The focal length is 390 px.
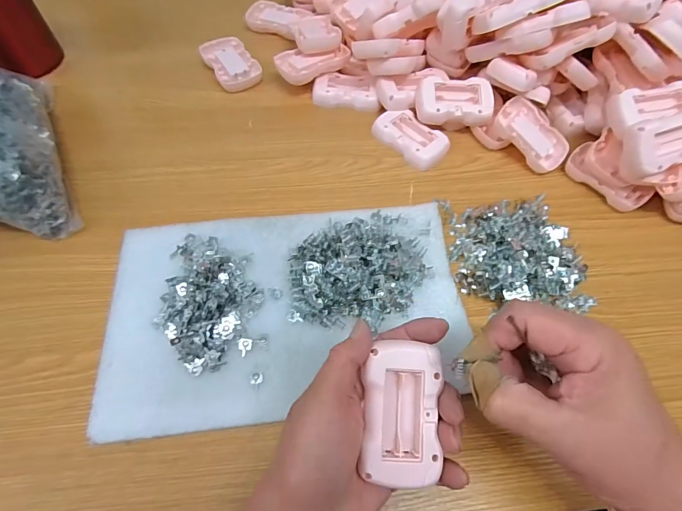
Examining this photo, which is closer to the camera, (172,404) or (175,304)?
(172,404)

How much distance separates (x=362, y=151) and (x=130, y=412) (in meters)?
0.340

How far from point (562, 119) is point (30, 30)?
66.2 centimetres

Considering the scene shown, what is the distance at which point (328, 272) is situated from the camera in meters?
0.330

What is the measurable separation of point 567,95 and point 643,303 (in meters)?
0.287

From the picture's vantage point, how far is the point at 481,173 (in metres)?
0.447

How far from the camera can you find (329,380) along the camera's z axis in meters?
0.229

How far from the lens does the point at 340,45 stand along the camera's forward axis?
19.27 inches

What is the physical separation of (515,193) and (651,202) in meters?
0.152

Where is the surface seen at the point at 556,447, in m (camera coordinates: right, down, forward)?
(0.105, 0.093, 0.189)

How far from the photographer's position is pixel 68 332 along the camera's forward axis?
33.4cm

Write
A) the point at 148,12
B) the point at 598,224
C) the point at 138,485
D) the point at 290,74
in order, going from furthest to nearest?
the point at 148,12 > the point at 290,74 > the point at 598,224 > the point at 138,485

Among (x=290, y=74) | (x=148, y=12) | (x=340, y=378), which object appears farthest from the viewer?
(x=148, y=12)

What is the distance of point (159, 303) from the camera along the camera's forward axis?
0.334 meters

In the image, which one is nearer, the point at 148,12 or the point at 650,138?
the point at 650,138

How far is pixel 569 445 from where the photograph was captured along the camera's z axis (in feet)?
0.617

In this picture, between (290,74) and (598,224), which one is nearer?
(598,224)

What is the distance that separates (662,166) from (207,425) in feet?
1.558

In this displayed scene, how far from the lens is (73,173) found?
1.358 feet

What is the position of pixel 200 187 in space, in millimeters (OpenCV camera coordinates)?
(-149, -71, 412)

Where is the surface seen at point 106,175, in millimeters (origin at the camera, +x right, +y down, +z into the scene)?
(-250, -85, 414)

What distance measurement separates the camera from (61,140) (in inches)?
17.23

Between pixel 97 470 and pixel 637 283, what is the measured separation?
50.5cm
